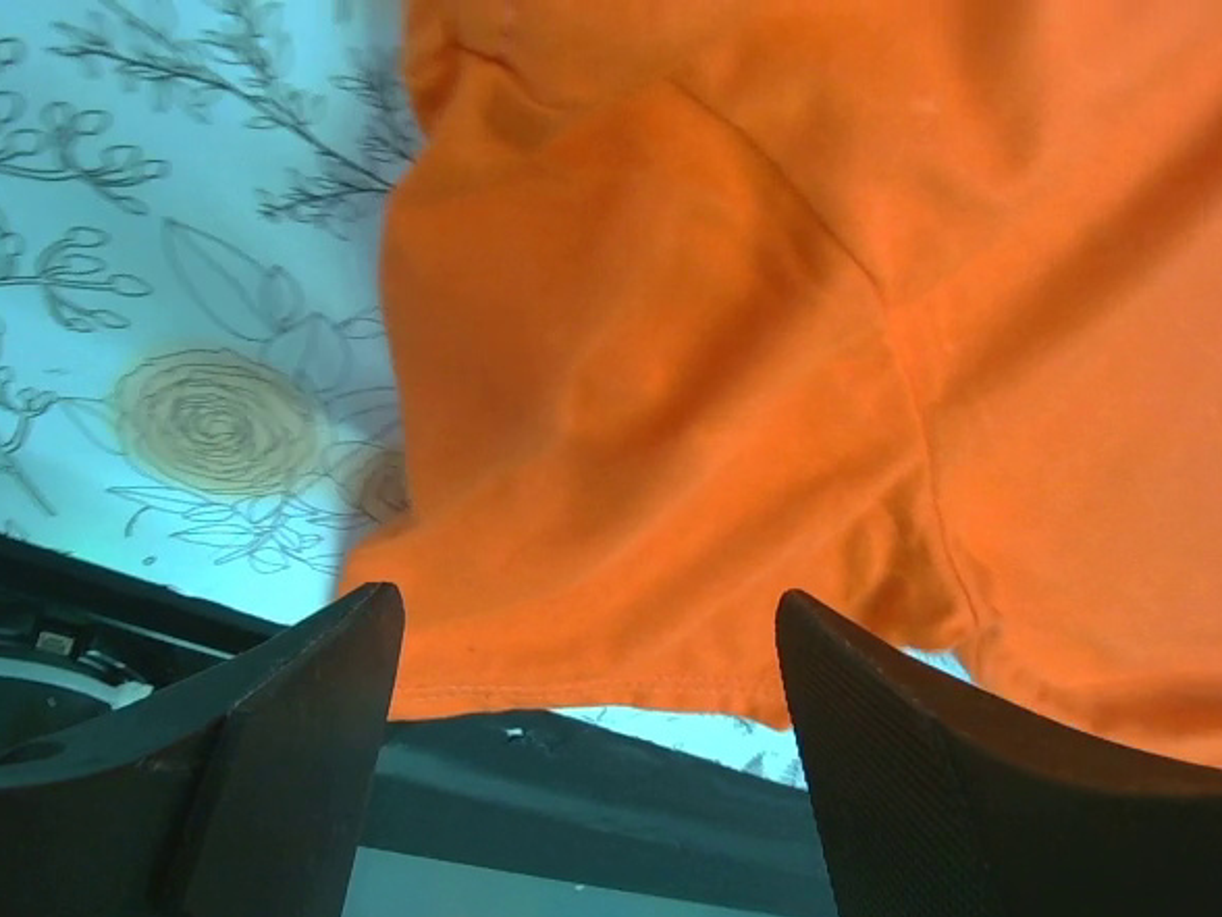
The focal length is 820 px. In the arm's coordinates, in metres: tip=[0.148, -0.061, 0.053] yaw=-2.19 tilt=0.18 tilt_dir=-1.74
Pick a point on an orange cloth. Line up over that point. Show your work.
Orange cloth: pixel (861, 302)
Going straight down, the gripper lands at: (557, 482)
Gap right in the image ≈ 0.054 m
Gap up in the image ≈ 0.041 m
Image right, in the arm's axes = (cos(yaw), sin(yaw)) = (cos(-2.19), sin(-2.19)) = (-0.580, -0.814)
Image up, in the arm's axes = (-sin(yaw), cos(yaw)) = (0.814, -0.580)
Move = gap right * image right + gap up * image up = 0.054 * (-0.580, -0.814) + 0.041 * (0.814, -0.580) = (0.002, -0.068) m
New position = tip + move = (0.148, -0.061) + (0.002, -0.068) = (0.150, -0.129) m
Distance to move = sqrt(0.002^2 + (-0.068)^2) = 0.068 m
Already lined up (within 0.02 m)? 0.068 >= 0.02, so no
